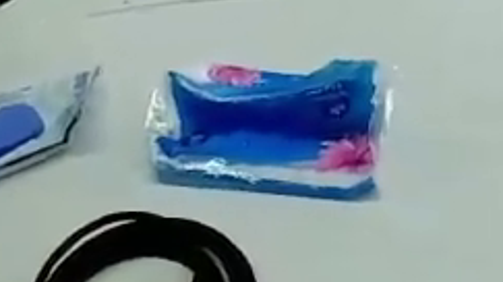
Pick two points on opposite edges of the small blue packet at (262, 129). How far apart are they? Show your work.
True span ≈ 13.4 cm
Endpoints: (150, 129), (381, 129)
Span in pixels = 381 - 150 = 231 px
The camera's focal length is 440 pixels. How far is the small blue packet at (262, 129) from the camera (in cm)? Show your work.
Distance = focal length × true span / span in pixels = 440 × 13.4 / 231 = 25.5 cm
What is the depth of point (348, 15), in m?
0.381
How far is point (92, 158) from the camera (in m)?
0.289
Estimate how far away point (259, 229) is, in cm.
20.7
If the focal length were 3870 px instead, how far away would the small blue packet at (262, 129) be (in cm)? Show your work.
Distance = focal length × true span / span in pixels = 3870 × 13.4 / 231 = 224.5 cm
